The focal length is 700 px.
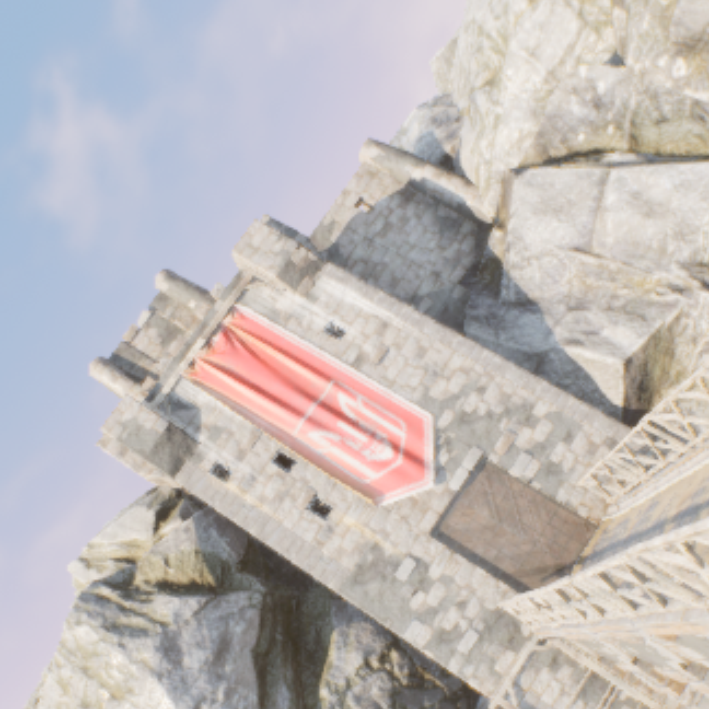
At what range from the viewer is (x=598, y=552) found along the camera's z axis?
18.2 metres

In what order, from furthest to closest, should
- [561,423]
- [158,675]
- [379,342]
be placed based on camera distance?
[379,342] > [561,423] > [158,675]

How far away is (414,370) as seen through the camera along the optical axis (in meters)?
23.0

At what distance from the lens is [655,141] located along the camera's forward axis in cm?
2423

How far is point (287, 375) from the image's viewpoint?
23.1m

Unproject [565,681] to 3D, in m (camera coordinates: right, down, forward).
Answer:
(5.93, 9.23, 18.98)

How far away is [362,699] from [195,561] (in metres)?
7.28

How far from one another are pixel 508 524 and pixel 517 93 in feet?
50.6

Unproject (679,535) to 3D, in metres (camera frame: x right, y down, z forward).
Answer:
(3.15, 1.80, 6.91)

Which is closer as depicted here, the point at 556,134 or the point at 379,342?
the point at 379,342

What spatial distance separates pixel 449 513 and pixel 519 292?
8650 mm

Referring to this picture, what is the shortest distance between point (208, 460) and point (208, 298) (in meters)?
9.70

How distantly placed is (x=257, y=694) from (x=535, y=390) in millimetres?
12674

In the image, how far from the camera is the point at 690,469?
1426 cm

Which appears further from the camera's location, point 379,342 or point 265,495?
point 379,342

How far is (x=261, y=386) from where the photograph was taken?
22.9 metres

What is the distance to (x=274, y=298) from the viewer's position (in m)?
24.4

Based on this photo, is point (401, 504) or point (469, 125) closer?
point (401, 504)

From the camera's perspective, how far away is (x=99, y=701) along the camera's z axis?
68.3 ft

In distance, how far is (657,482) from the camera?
16517 mm

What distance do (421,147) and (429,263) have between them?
6086 millimetres

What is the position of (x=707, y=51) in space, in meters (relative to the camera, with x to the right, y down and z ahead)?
(9.99, -8.38, 22.83)

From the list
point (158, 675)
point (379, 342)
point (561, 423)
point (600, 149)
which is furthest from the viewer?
point (600, 149)
